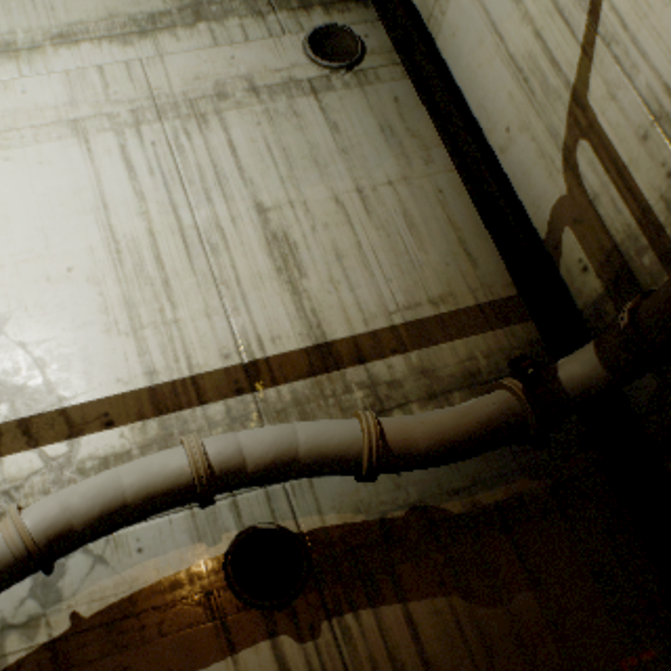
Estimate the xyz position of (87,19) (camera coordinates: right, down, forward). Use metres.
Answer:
(-3.37, -4.13, 9.32)

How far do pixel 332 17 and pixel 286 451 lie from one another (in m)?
6.98

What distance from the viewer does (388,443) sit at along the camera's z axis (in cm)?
577

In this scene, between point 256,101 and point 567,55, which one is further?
point 256,101

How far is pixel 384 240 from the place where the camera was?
837cm

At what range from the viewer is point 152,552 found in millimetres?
6086

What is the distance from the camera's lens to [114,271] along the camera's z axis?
7526 millimetres

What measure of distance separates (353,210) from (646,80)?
3.28 metres

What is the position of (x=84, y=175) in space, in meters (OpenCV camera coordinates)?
(-3.03, -1.87, 8.09)

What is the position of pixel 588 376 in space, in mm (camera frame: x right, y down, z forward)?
(2188, 411, 6193)

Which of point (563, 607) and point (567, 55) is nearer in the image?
point (563, 607)

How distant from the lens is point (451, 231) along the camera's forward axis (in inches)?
339

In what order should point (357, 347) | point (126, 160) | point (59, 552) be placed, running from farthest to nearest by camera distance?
point (126, 160), point (357, 347), point (59, 552)

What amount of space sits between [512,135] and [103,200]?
15.6 feet

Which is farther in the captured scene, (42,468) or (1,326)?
(1,326)

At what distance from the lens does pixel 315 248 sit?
26.7 ft

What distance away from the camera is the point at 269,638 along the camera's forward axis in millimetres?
5896

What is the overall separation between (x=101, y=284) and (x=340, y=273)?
2.73 metres

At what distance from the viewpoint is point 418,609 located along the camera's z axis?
20.6ft

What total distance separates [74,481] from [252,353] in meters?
2.31

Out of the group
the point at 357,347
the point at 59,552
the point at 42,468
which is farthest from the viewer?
the point at 357,347

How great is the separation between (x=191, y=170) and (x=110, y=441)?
141 inches

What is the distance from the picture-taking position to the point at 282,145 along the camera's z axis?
8.82m
